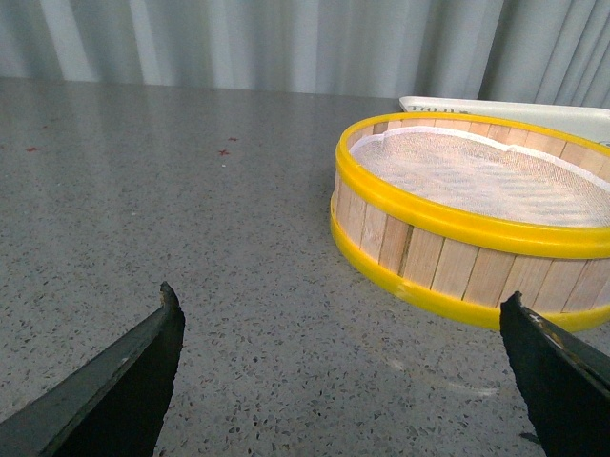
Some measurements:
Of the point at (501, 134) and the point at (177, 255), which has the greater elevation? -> point at (501, 134)
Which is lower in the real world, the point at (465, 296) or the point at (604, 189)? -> point at (465, 296)
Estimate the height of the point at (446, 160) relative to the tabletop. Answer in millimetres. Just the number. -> 30
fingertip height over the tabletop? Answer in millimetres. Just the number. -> 84
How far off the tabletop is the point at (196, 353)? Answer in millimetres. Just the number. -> 0
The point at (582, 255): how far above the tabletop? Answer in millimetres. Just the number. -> 54
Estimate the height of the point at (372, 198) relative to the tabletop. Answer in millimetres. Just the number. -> 56
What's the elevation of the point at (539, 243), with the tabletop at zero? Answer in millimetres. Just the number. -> 59
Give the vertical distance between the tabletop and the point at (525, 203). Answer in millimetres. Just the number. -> 28
